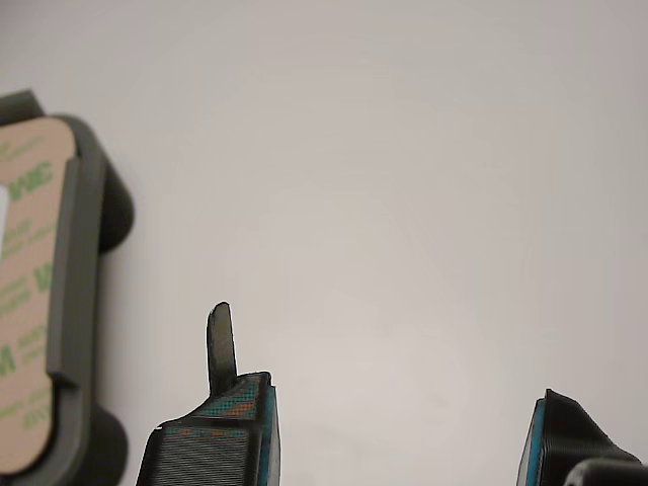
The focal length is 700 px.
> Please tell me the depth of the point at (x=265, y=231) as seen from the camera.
30.9 cm
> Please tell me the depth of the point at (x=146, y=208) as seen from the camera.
32.2 cm
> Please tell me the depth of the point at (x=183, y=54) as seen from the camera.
36.0 cm
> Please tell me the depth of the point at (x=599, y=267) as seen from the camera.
28.3 cm
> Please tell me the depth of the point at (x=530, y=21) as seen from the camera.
34.5 cm
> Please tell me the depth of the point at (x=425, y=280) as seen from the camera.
29.0 cm
